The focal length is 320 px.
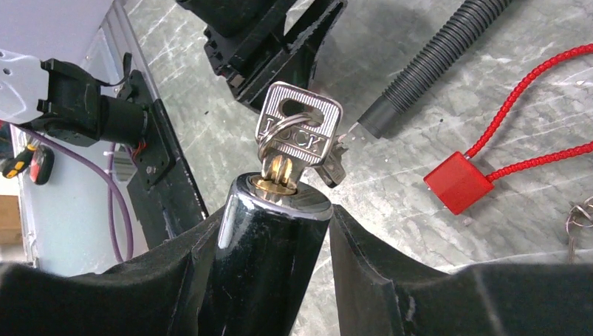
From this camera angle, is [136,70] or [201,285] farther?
[136,70]

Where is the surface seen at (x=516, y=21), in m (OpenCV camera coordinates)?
(0.153, -0.102, 0.221)

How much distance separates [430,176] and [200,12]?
191 mm

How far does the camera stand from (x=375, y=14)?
28.5 cm

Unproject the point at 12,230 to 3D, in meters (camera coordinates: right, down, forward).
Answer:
(-1.924, 0.420, 2.149)

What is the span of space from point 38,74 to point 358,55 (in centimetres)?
33.4

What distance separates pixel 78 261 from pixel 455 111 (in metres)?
0.643

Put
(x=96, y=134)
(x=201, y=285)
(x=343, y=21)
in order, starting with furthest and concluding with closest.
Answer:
1. (x=96, y=134)
2. (x=343, y=21)
3. (x=201, y=285)

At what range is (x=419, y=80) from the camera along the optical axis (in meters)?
0.235

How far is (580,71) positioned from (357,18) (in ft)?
0.569

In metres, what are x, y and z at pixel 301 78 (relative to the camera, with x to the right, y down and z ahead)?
(0.004, -0.070, 0.252)

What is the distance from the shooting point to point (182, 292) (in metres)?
0.074

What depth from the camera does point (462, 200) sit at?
212 millimetres

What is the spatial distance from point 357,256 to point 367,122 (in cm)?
18.2

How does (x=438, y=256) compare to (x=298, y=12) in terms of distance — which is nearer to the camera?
(x=438, y=256)

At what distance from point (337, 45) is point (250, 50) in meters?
0.116

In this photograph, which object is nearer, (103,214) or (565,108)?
(565,108)

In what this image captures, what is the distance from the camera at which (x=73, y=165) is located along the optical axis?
63.3 cm

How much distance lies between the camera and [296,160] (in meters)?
0.116

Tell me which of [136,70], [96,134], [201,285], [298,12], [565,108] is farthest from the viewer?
[136,70]

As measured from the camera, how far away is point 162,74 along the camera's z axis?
1.579ft

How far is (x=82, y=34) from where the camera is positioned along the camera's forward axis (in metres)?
0.618

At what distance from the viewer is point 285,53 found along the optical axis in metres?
0.217
